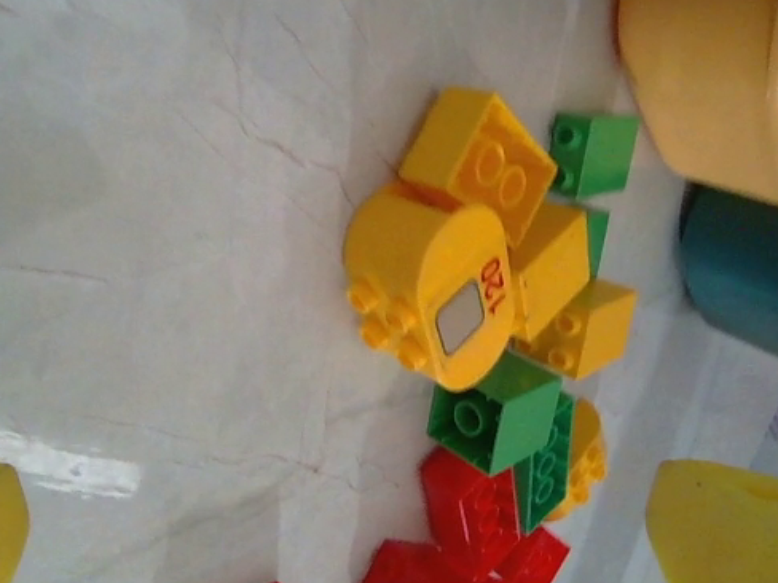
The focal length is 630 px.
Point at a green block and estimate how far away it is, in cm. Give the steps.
Position in the image: (496, 422)
Endpoints: (468, 461), (520, 356)
Size in pixels = sqrt((520 - 468)**2 + (461 - 356)**2) = 117 px
Physical size ~ 4.4 cm
Distance = focal length * physical size / size in pixels = 630 * 4.4 / 117 = 23.7 cm
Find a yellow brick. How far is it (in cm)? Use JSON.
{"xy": [472, 153], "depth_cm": 18.4}
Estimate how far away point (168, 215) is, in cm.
15.0
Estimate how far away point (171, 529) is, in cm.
18.0
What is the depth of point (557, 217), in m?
0.215
